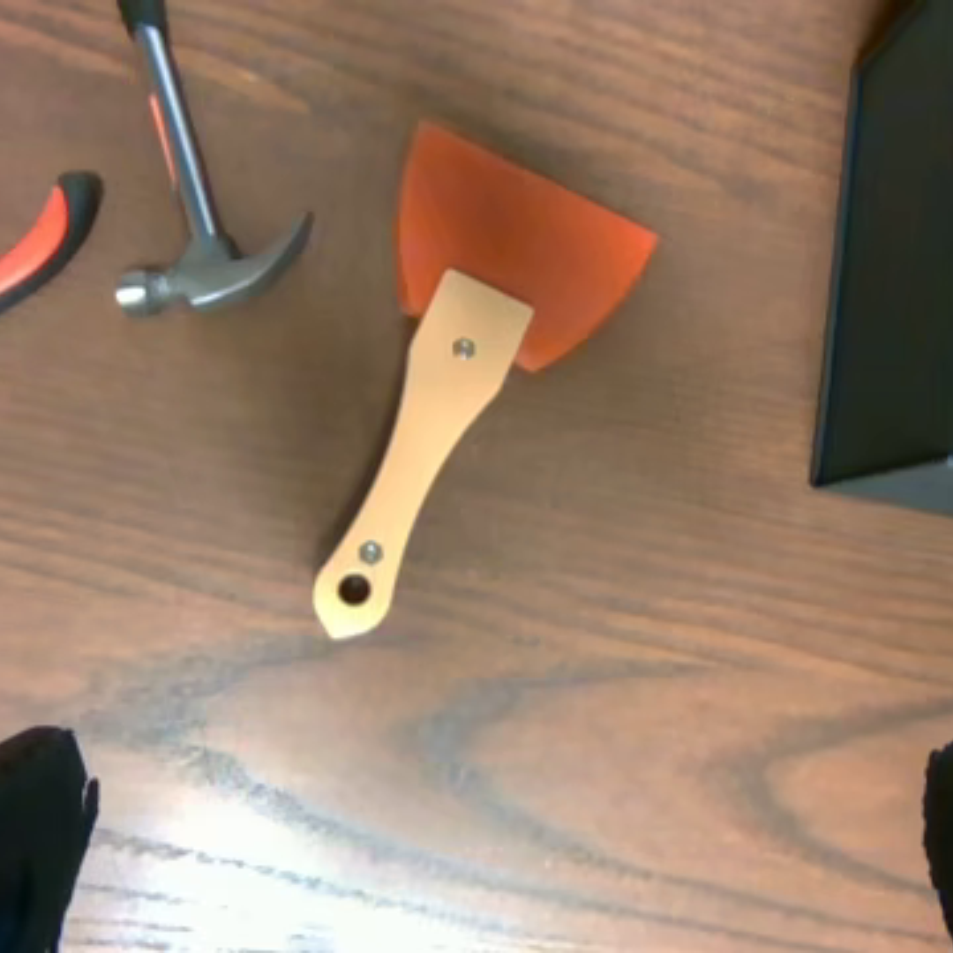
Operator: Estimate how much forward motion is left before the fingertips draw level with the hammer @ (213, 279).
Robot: Approx. 21.2 cm
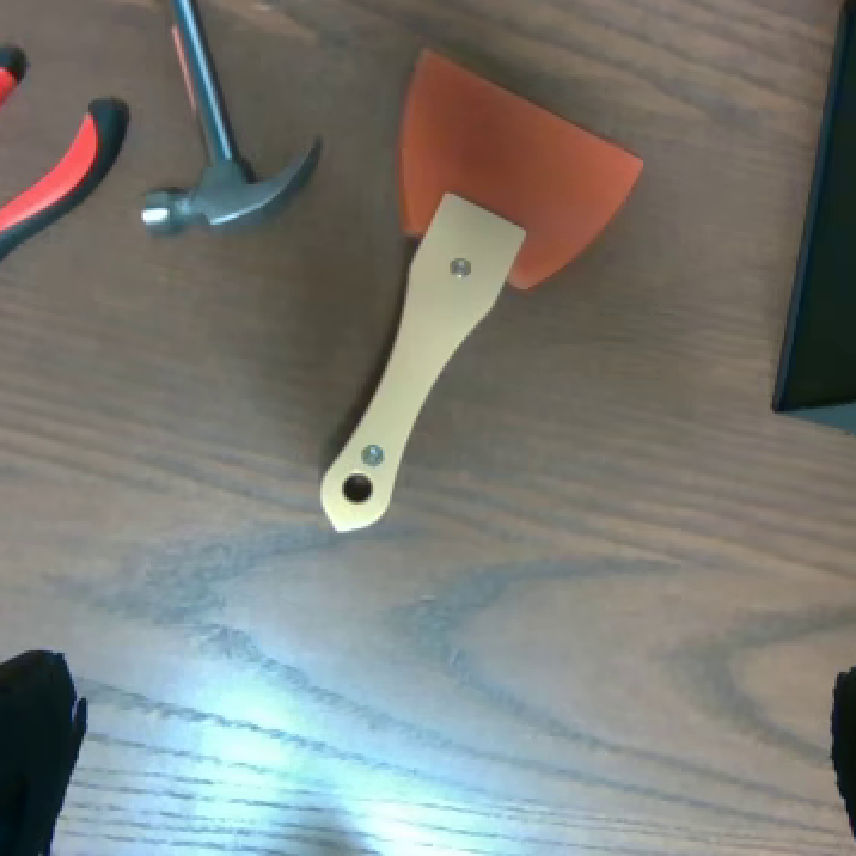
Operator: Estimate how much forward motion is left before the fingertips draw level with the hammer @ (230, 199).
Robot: Approx. 21.5 cm
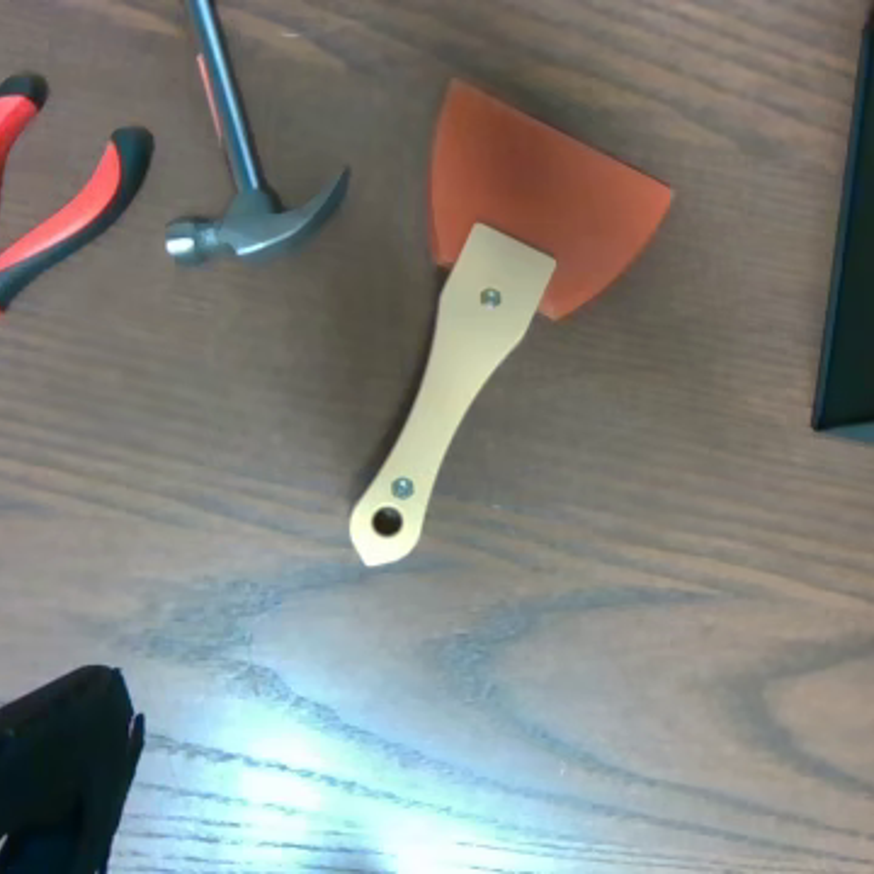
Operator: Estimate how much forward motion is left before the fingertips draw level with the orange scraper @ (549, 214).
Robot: Approx. 23.6 cm
